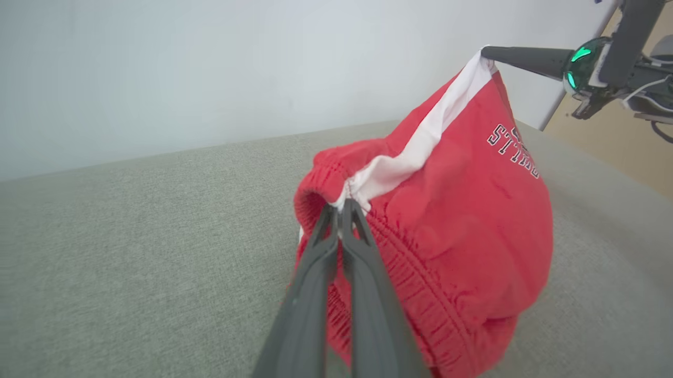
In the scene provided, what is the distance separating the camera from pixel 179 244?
194mm

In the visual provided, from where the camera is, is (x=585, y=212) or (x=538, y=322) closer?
(x=538, y=322)

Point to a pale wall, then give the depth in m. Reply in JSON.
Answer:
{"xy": [262, 68], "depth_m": 0.424}

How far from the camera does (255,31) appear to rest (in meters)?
0.388

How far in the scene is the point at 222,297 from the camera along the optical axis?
167mm

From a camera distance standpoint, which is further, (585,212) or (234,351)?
(585,212)

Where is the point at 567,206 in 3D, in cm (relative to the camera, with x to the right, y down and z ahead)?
(31.8, 0.8, 34.1)

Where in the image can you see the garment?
(462, 209)

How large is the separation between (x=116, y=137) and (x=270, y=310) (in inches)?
15.38

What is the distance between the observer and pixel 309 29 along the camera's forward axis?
1.392ft

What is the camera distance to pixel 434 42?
56.9 centimetres

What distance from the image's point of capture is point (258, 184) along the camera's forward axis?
0.268 metres

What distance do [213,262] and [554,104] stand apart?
4.460ft

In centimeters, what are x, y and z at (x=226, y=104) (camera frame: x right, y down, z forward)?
(-18.5, -16.2, 42.8)

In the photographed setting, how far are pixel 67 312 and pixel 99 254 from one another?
4.5cm

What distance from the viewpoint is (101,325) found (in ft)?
0.469

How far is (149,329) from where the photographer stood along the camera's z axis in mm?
146

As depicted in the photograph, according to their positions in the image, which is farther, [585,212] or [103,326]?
[585,212]

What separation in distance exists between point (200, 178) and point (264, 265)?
137 mm
